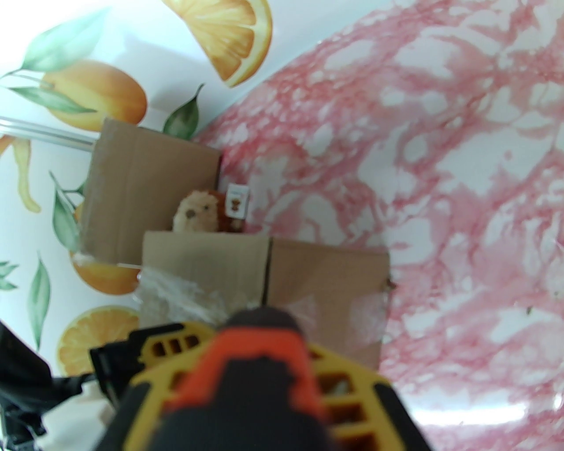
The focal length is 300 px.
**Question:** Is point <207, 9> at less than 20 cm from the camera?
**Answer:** No

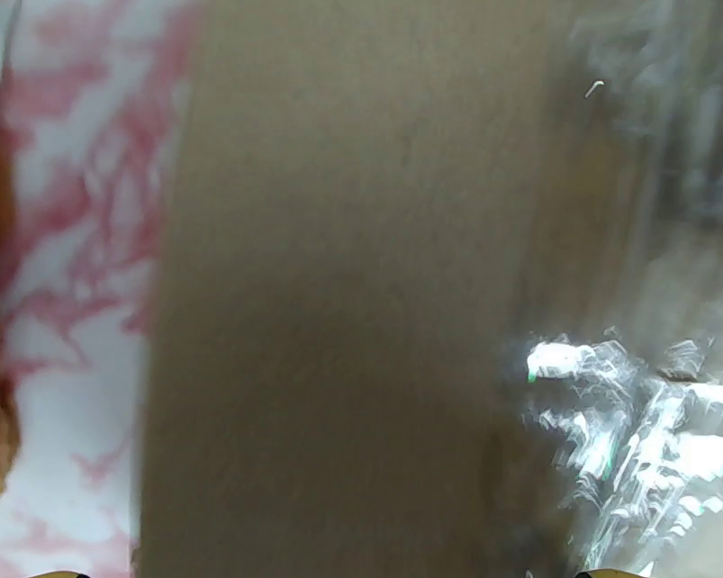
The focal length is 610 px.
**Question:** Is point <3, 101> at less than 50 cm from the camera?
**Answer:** Yes

